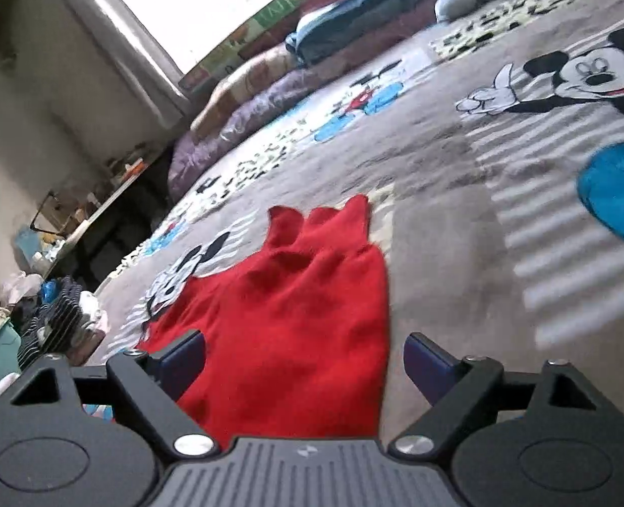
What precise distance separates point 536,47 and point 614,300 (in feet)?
1.22

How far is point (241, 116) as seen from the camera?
51.02 inches

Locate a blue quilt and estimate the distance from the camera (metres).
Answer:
[359, 18], 1.004 metres

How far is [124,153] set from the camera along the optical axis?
2.03m

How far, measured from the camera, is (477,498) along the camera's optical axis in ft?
0.13

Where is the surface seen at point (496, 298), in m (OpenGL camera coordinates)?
(0.092, -0.023, -0.171)

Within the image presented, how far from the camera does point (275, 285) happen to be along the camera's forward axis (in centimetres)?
26.3

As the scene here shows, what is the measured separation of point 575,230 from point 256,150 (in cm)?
91.6

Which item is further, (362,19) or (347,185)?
(362,19)

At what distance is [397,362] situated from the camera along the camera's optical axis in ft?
0.61

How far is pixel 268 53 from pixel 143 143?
1.05 metres

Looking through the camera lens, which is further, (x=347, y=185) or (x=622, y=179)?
(x=347, y=185)

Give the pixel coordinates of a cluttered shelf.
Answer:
(72,220)

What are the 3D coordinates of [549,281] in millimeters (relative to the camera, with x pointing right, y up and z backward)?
(114, -14, -155)

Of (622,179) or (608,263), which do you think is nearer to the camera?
(608,263)

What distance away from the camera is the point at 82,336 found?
60.4 cm

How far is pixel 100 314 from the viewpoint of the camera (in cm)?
69.5

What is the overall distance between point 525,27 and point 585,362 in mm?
514

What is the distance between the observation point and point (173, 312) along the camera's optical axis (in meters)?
0.42
